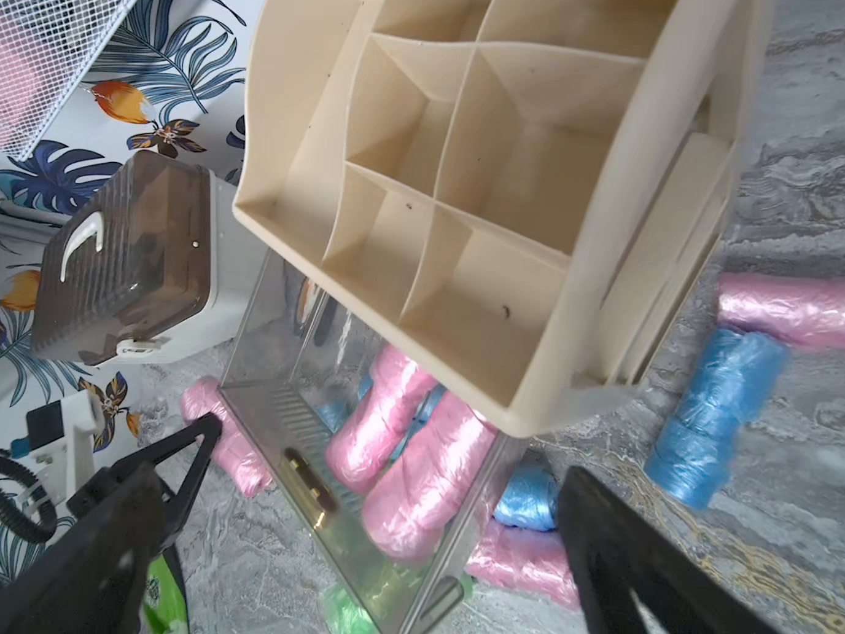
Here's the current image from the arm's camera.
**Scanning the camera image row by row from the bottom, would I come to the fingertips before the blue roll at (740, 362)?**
Yes

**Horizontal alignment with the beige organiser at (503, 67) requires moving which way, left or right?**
Right

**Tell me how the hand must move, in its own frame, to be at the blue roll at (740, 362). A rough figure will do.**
Right: 24 cm, down: 8 cm, forward: 14 cm

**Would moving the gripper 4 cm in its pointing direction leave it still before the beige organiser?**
Yes

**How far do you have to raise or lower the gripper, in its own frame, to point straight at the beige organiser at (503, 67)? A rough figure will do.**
Up: 8 cm

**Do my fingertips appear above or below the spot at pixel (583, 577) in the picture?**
Above

